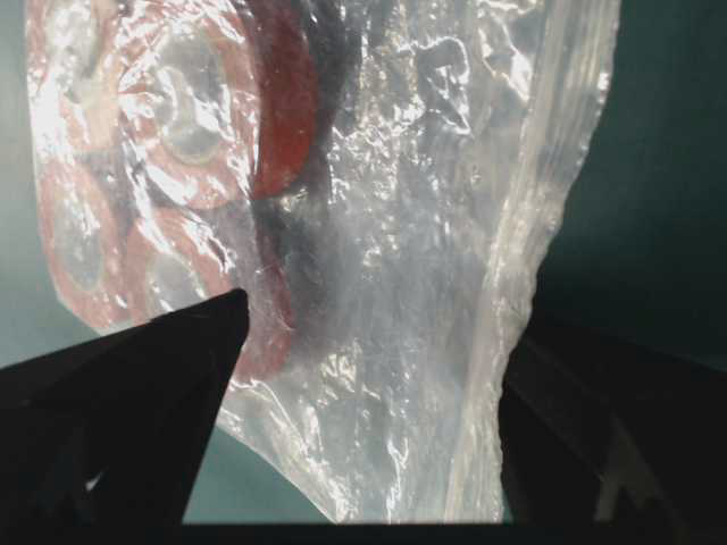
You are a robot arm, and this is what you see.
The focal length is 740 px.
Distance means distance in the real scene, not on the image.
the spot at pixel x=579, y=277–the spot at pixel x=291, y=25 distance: 82mm.
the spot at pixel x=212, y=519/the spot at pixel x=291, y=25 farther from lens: The spot at pixel x=212, y=519.
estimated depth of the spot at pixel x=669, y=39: 124mm.
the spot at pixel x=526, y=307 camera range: 133mm.
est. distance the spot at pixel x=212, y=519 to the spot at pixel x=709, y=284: 213mm.
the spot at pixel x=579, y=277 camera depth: 144mm.
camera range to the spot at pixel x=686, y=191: 128mm.
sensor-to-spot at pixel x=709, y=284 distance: 128mm.
